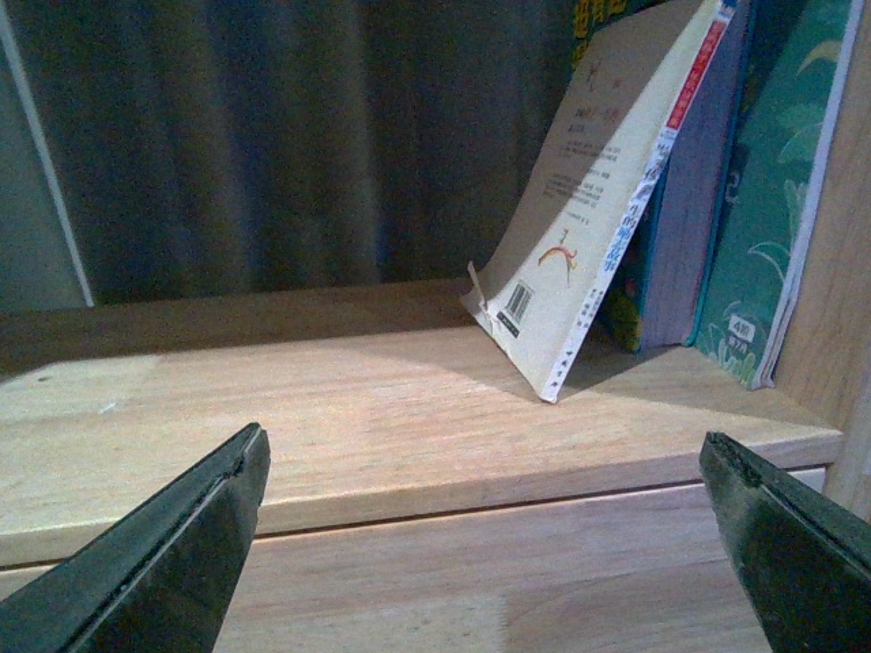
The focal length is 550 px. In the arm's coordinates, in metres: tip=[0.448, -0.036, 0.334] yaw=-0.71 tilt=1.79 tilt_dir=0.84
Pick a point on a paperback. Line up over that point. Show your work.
Paperback: at (600, 204)
Spot straight below the gripper: below the image
Offset right in the image ≈ 0.080 m
Offset up in the image ≈ 0.197 m
Image right, in the arm's axes = (cos(yaw), sin(yaw)) = (cos(-0.71), sin(-0.71)) = (0.758, -0.652)
Image up, in the arm's axes = (-sin(yaw), cos(yaw)) = (0.652, 0.758)
Move = offset right * image right + offset up * image up = 0.080 * (0.758, -0.652) + 0.197 * (0.652, 0.758) = (0.189, 0.097) m
New position = tip + move = (0.448, -0.036) + (0.189, 0.097) = (0.637, 0.061) m
Distance to move = sqrt(0.189^2 + 0.097^2) = 0.212 m
Already lined up (within 0.02 m)? 0.212 >= 0.02, so no
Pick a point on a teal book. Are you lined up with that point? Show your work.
Teal book: at (770, 204)
Spot straight below the gripper: below the image
Offset right in the image ≈ 0.163 m
Offset up in the image ≈ 0.186 m
Image right, in the arm's axes = (cos(yaw), sin(yaw)) = (cos(-0.71), sin(-0.71)) = (0.758, -0.652)
Image up, in the arm's axes = (-sin(yaw), cos(yaw)) = (0.652, 0.758)
Move = offset right * image right + offset up * image up = 0.163 * (0.758, -0.652) + 0.186 * (0.652, 0.758) = (0.245, 0.035) m
New position = tip + move = (0.448, -0.036) + (0.245, 0.035) = (0.693, -0.001) m
Distance to move = sqrt(0.245^2 + 0.035^2) = 0.247 m
Lined up (within 0.02 m)? 0.247 >= 0.02, so no
